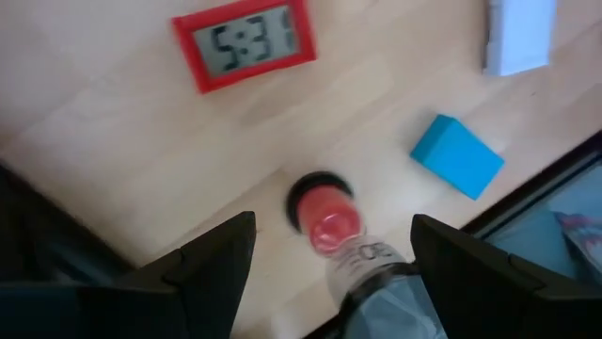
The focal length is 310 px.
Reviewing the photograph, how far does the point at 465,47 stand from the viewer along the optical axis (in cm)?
19.1

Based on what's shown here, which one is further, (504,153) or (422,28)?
(504,153)

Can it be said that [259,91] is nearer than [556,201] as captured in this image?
Yes

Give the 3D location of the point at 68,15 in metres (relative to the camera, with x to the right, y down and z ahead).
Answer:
(-0.104, -0.070, 0.134)

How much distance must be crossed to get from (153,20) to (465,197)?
0.793ft

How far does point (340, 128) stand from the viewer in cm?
19.0

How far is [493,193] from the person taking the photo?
0.250m

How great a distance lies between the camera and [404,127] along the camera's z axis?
7.97 inches

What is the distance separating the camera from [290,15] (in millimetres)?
145

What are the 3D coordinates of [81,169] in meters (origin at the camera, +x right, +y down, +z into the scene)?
(-0.117, -0.002, 0.159)

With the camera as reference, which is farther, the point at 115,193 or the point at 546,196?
the point at 546,196

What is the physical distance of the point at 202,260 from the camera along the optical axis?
0.069 metres

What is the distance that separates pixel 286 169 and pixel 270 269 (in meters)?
0.078

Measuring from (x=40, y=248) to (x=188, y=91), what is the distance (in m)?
0.106

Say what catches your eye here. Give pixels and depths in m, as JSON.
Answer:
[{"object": "red-framed clock tag", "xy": [245, 42], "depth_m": 0.146}, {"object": "white block", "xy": [517, 34], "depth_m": 0.179}, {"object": "blue block", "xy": [455, 156], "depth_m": 0.202}]

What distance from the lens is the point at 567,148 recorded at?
253 millimetres

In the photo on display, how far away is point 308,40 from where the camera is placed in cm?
15.1

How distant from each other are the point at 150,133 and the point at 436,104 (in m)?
0.177
